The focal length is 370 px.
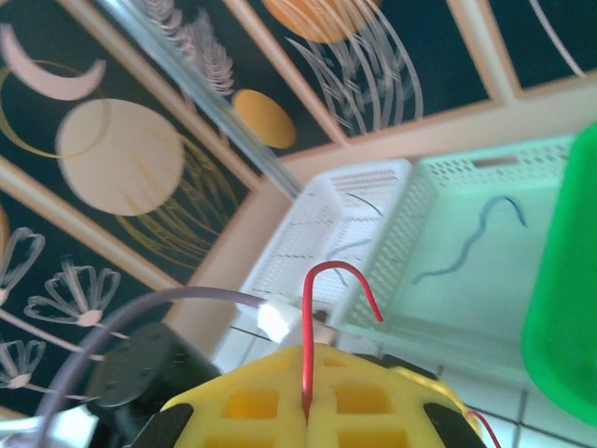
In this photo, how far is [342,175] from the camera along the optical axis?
0.764 m

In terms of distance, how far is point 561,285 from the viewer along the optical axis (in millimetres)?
370

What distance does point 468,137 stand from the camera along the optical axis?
65.8cm

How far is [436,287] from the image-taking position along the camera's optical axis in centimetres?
56.1

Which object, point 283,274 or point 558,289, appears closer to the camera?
point 558,289

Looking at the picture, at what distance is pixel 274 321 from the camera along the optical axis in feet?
0.688

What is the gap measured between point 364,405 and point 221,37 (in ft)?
2.671

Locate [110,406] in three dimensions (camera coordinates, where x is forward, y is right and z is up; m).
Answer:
(0.212, -0.109, -0.104)

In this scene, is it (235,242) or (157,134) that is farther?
(235,242)

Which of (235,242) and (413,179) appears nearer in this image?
(413,179)

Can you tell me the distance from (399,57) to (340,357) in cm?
62.1

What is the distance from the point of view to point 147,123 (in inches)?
32.47

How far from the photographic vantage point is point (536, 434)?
0.375 meters

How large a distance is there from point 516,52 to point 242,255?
718mm

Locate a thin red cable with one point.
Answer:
[307, 327]

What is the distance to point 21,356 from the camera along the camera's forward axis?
0.667m

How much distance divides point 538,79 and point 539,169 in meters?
0.128

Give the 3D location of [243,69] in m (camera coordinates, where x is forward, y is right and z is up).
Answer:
(0.792, -0.117, 0.341)
